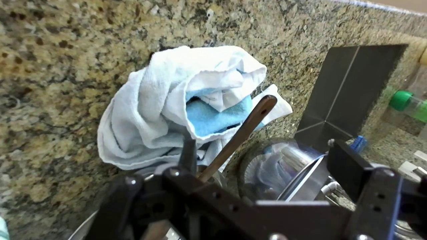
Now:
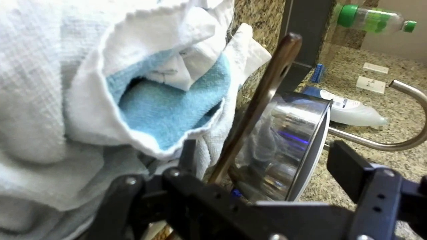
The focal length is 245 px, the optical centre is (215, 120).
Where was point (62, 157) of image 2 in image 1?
[155, 120]
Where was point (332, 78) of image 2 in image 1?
[375, 154]
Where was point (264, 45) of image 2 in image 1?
[291, 102]
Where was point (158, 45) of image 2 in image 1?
[210, 85]
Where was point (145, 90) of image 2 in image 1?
[198, 104]
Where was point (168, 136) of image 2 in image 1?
[200, 131]
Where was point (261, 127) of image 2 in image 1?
[269, 157]
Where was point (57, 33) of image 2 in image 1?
[174, 72]
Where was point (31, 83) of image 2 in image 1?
[160, 87]
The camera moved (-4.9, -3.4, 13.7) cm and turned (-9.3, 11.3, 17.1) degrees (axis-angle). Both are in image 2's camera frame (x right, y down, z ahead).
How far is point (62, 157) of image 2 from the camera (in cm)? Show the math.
Match in image 1: (155, 120)
Lens distortion: small
Corrected for the turn = (155, 120) rotated by (9.3, -11.3, -17.1) degrees = (97, 106)
Parallax in y = 106 - 157 = -51 px
Pixels from centre = 106 - 120 = -14 px
Depth = (focal length × move down - pixels from centre × move ahead) / parallax = (245 × (-3.4) - (-14) × 13.7) / (-51) = (-833 - (-191.8)) / (-51) = -641.2 / (-51) = 12.6 cm
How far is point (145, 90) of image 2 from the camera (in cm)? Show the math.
Match in image 1: (198, 104)
Lens distortion: small
Corrected for the turn = (198, 104) rotated by (9.3, -11.3, -17.1) degrees = (137, 76)
Parallax in y = 76 - 90 = -14 px
Pixels from centre = 76 - 120 = -44 px
Depth = (focal length × move down - pixels from centre × move ahead) / parallax = (245 × (-3.4) - (-44) × 13.7) / (-14) = (-833 - (-602.8)) / (-14) = -230.2 / (-14) = 16.4 cm
